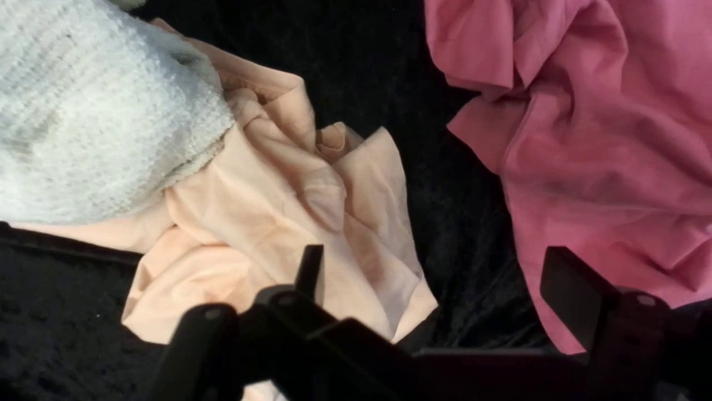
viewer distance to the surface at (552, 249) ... 15.3 cm
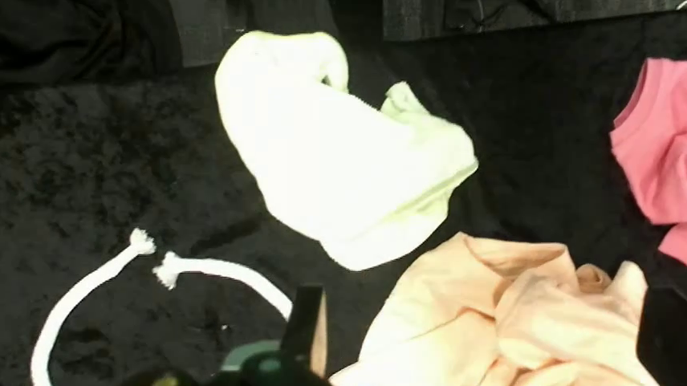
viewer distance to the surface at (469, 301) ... 52.8 cm
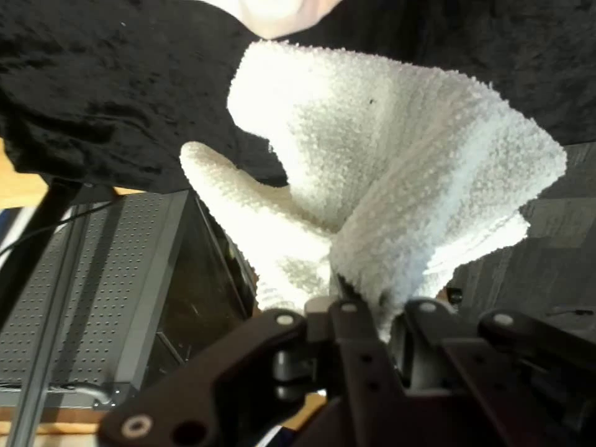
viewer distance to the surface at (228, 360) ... 10.2 cm
